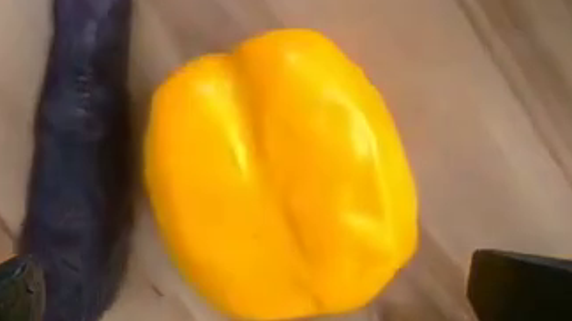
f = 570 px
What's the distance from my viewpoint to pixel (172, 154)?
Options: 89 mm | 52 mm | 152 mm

152 mm

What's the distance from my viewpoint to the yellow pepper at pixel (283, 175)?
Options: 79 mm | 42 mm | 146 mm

146 mm

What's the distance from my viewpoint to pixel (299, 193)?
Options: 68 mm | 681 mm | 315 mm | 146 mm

146 mm

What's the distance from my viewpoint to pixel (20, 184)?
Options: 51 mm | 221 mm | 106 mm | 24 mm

221 mm

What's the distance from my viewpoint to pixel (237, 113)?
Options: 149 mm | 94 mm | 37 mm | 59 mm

149 mm

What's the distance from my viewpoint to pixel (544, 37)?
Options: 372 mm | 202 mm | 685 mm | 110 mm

202 mm

